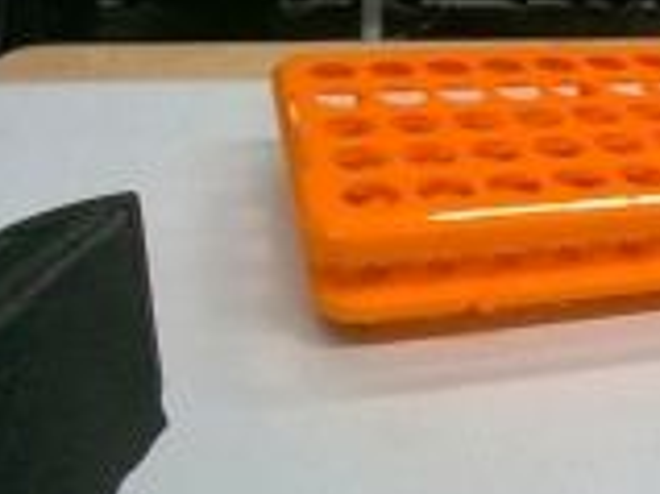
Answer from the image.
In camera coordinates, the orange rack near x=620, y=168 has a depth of 29 cm.
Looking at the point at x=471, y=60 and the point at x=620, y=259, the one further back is the point at x=471, y=60.
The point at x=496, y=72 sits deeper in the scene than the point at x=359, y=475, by 11 cm.
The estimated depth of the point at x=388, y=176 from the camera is 28 cm.
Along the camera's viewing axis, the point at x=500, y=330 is 30 cm out.
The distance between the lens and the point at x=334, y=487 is 24 cm.
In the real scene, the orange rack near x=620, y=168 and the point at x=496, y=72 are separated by 9 cm, point to point.
